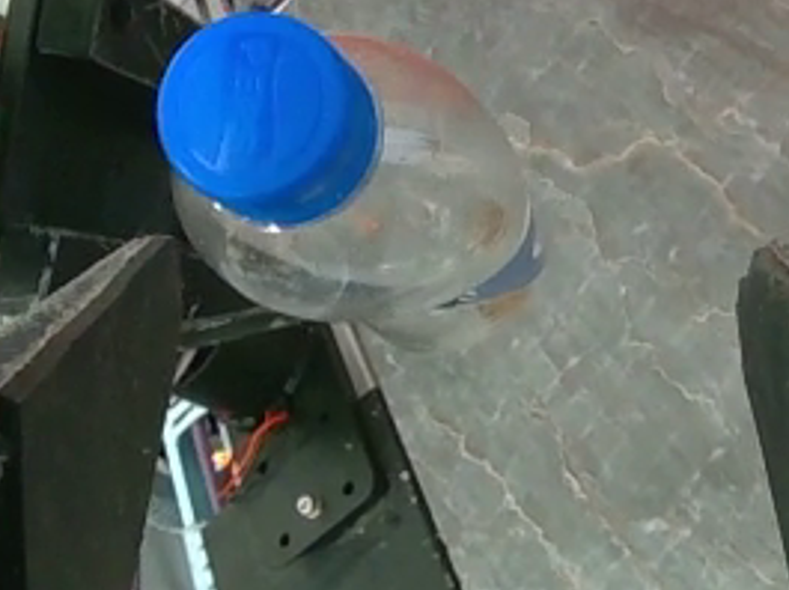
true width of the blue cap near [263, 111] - 0.033 metres
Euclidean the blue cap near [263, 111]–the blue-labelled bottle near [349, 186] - 0.019 metres
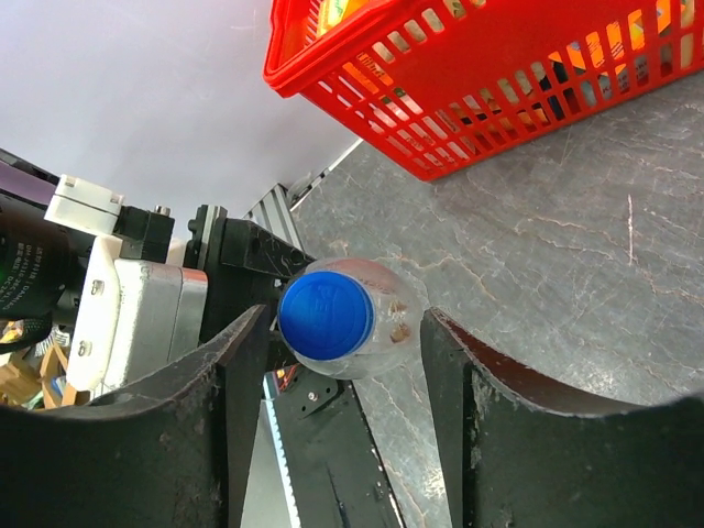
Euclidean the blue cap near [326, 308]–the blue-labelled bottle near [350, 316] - 0.008 metres
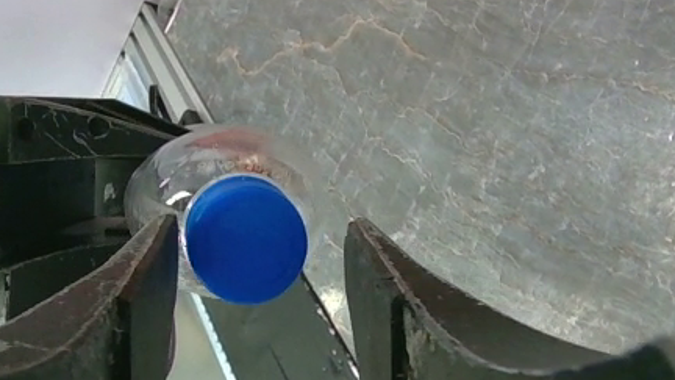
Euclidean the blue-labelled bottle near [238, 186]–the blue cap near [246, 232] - 0.011 metres
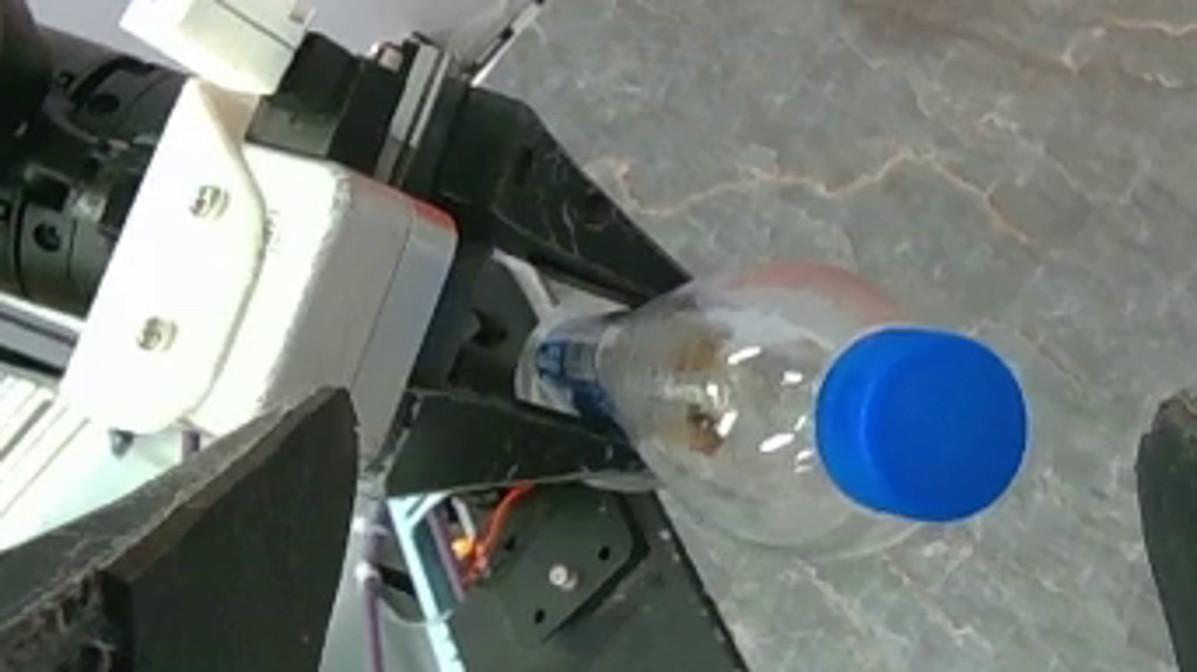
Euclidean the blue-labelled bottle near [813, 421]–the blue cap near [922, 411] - 0.021 metres
